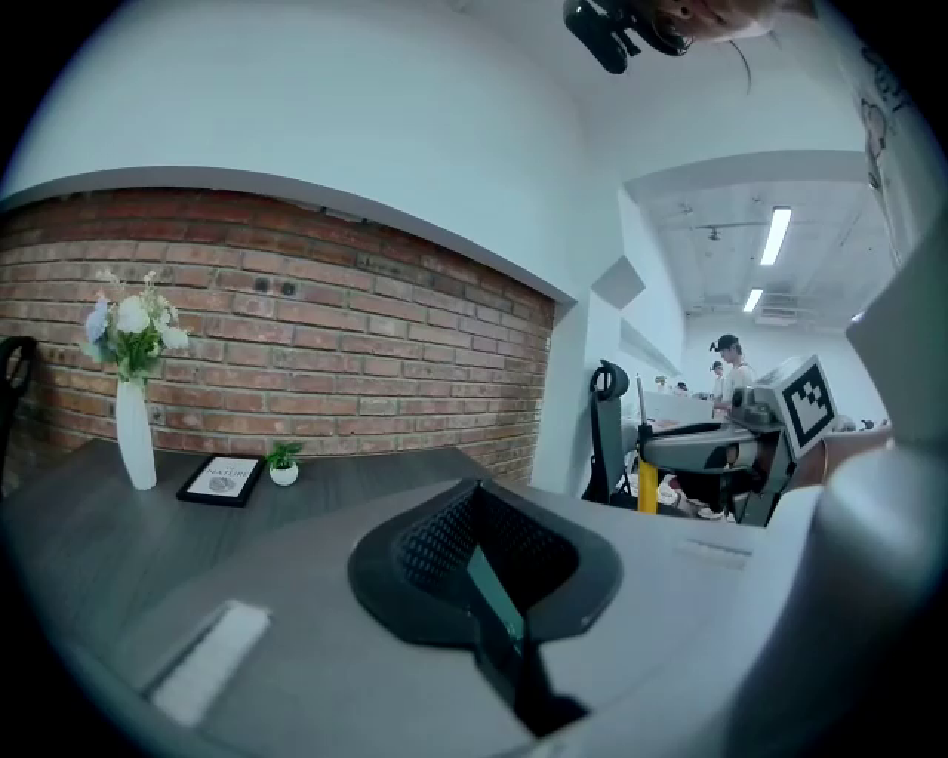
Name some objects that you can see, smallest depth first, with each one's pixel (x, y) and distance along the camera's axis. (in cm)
small potted plant: [283, 470]; 36.4 cm
black office chair: [609, 483]; 77.0 cm

